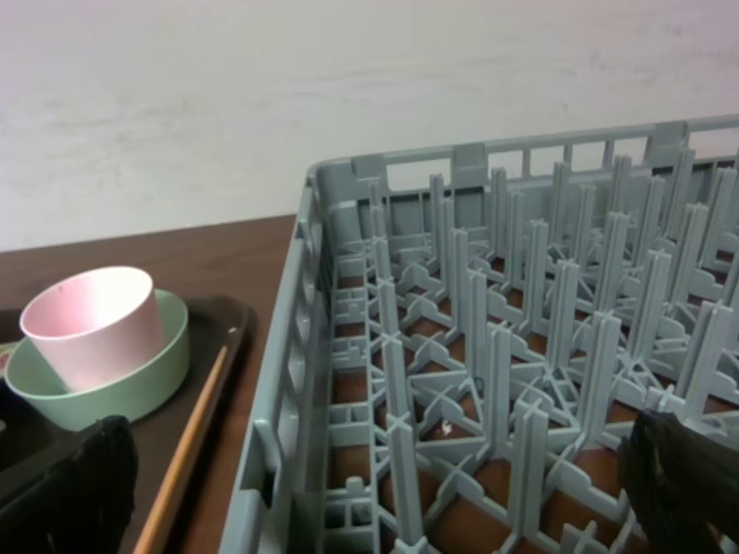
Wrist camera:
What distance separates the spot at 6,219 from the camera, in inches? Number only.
23.6
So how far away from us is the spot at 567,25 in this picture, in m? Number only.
0.526
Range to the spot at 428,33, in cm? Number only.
52.3
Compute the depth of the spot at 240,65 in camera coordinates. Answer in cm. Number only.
52.8
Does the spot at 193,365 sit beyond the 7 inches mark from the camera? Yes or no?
yes
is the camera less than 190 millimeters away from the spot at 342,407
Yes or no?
no
